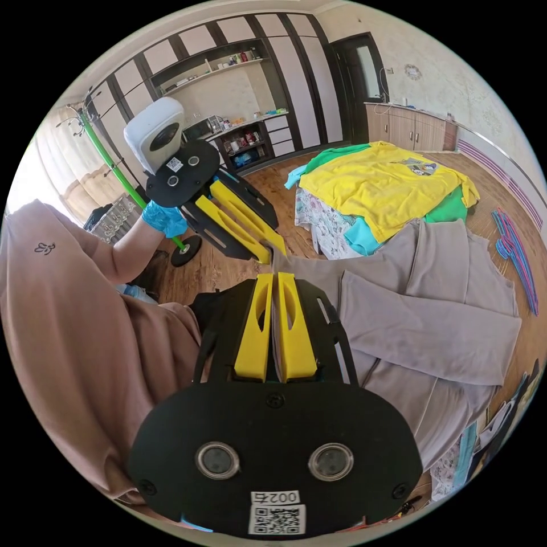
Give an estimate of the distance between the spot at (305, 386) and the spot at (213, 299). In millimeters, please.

About 302 mm

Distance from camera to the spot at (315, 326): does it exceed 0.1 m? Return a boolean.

False

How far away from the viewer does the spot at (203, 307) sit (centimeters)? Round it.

About 31 cm

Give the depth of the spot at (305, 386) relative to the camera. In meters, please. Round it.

About 0.05 m

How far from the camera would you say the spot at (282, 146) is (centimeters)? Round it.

About 248 cm

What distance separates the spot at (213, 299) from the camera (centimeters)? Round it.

About 32 cm

